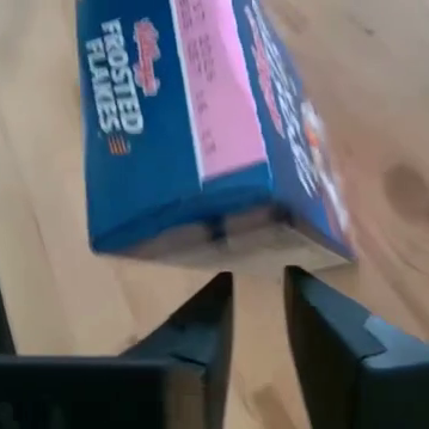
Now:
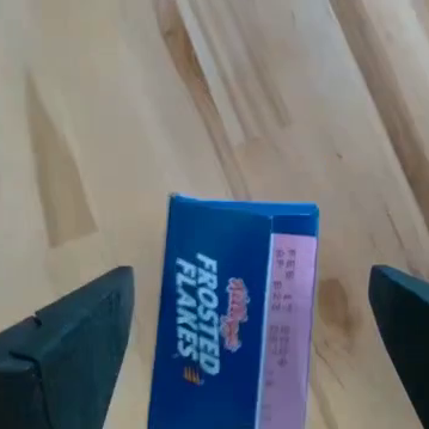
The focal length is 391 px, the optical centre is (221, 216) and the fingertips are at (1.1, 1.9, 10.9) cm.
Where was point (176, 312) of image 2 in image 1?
[93, 92]
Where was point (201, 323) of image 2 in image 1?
[116, 86]
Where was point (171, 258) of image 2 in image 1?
[82, 48]
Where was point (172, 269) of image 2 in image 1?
[85, 56]
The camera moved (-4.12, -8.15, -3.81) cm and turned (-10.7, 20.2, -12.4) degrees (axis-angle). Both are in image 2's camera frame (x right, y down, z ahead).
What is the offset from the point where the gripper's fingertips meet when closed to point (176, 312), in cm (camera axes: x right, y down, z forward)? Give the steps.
In image 1: (93, 92)
Lens distortion: small
Corrected for the turn = (93, 92) rotated by (10.7, -20.2, 12.4) degrees = (-59, -83)
Shift in y = -83 - 312 = -395 px
Pixels from centre = -83 - 216 = -299 px
Depth = (focal length × move down - pixels from centre × move ahead) / shift = (391 × (-8.15) - (-299) × (-3.81)) / (-395) = (-3186.65 - 1139.19) / (-395) = -4325.84 / (-395) = 11.0 cm
Right of the camera = (x - centre x) × depth / focal length = (176 - 221) × 11.0 / 391 = -1.3 cm
Down from the camera = (y - centre y) × depth / focal length = (312 - 216) × 11.0 / 391 = 2.7 cm
From the fingertips = (right, down, depth) - fingertips = (-1.3, 2.7, 11.0) - (1.1, 1.9, 10.9) = (-2.4, 0.8, 0.1) cm
Between the fingers? maybe
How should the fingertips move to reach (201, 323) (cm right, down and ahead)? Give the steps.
In image 1: (116, 86)
Lens distortion: small
Corrected for the turn = (116, 86) rotated by (10.7, -20.2, 12.4) degrees = (-24, -78)
Shift in y = -78 - 323 = -401 px
Pixels from centre = -78 - 216 = -294 px
Depth = (focal length × move down - pixels from centre × move ahead) / shift = (391 × (-8.15) - (-294) × (-3.81)) / (-401) = (-3186.65 - 1120.14) / (-401) = -4306.79 / (-401) = 10.7 cm
Right of the camera = (x - centre x) × depth / focal length = (201 - 221) × 10.7 / 391 = -0.5 cm
Down from the camera = (y - centre y) × depth / focal length = (323 - 216) × 10.7 / 391 = 2.9 cm
From the fingertips = (right, down, depth) - fingertips = (-0.5, 2.9, 10.7) - (1.1, 1.9, 10.9) = (-1.6, 1.0, -0.2) cm
Between the fingers? yes
